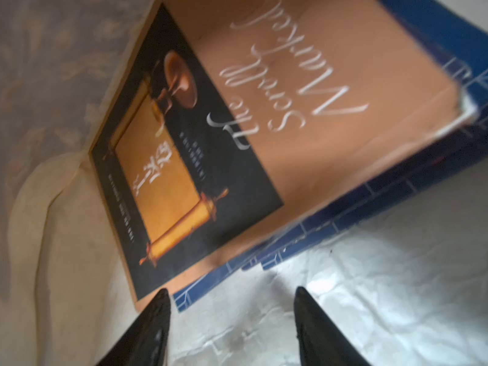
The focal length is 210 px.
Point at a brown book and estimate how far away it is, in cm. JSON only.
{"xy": [271, 101], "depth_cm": 9.2}
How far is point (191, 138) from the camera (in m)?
0.115
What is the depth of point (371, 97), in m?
0.072
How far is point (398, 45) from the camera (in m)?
0.070
